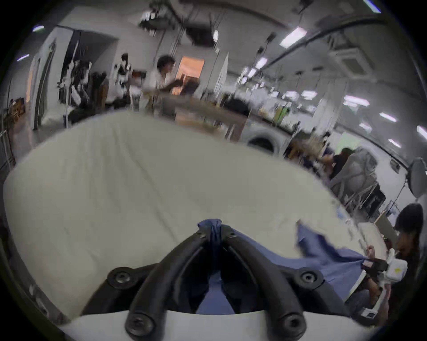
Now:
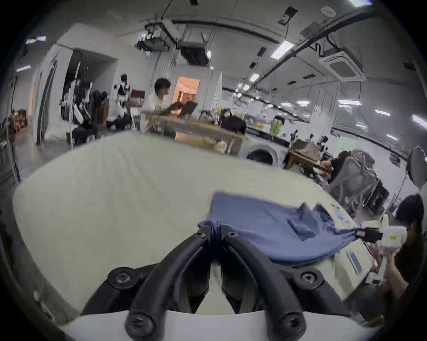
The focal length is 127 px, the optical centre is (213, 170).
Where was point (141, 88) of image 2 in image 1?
[143, 68]
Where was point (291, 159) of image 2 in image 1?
[293, 150]
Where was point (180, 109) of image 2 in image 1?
[181, 87]
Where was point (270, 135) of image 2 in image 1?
[273, 123]
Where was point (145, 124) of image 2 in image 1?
[144, 104]
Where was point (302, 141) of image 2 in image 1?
[304, 133]
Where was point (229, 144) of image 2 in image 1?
[230, 129]
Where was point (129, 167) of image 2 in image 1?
[121, 147]
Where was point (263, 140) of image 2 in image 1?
[265, 126]
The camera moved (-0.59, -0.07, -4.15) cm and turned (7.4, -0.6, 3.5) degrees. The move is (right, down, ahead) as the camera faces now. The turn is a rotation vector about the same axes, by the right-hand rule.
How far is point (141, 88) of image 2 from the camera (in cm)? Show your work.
In image 1: (143, 68)
Lens distortion: too large to triangulate
Depth ~ 409.6 cm
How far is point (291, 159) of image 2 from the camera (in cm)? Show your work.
In image 1: (293, 150)
Lens distortion: too large to triangulate
Depth ~ 142.9 cm
